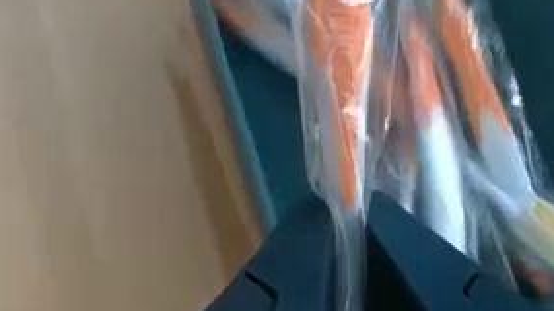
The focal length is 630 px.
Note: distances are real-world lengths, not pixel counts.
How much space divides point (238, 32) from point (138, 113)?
0.169ft

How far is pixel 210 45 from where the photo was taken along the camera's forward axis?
0.754 feet

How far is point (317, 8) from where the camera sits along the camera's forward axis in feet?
0.410

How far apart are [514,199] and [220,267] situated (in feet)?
0.356

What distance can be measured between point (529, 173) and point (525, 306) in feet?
0.539

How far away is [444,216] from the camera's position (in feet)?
0.636

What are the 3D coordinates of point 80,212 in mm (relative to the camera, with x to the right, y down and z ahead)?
(-72, 21, 233)

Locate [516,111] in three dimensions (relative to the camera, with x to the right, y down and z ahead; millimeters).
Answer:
(87, -16, 226)

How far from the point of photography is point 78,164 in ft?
0.780

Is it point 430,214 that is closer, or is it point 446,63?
point 430,214

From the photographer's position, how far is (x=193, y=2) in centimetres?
26.0

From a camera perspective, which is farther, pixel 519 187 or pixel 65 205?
pixel 65 205

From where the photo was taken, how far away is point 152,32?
26.0cm

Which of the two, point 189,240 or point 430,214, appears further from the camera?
point 189,240

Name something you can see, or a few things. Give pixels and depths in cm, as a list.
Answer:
- single orange toothbrush [337, 49]: 12.0 cm

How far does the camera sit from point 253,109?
0.844ft

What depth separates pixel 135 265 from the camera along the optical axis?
233mm

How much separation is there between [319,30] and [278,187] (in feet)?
0.438
